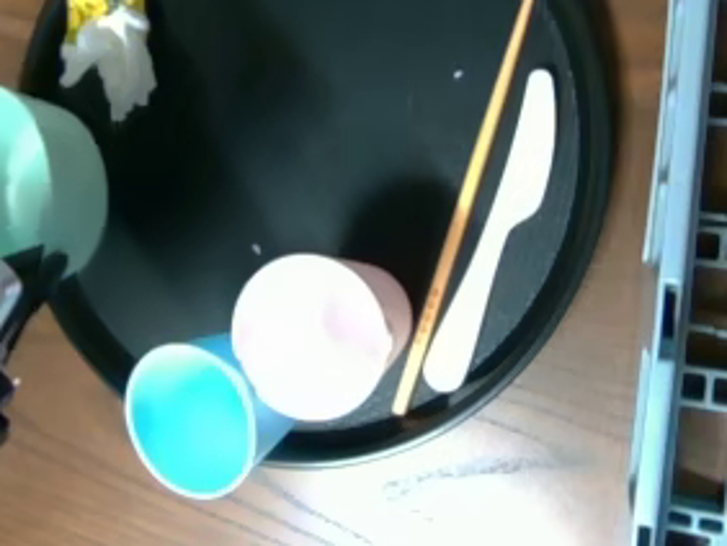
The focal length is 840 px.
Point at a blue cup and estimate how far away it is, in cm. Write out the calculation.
Pixel: (207, 431)
Endpoints: (149, 351), (244, 476)
Size in the image = √((244 − 149)² + (476 − 351)²) = 157 px
True size ≈ 7.6 cm
Distance = focal length × true size / size in the image = 840 × 7.6 / 157 = 40.7 cm
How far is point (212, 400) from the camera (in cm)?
42.2
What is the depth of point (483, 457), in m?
0.448
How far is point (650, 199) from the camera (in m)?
0.417
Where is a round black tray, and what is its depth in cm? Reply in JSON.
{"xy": [333, 3], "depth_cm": 47.6}
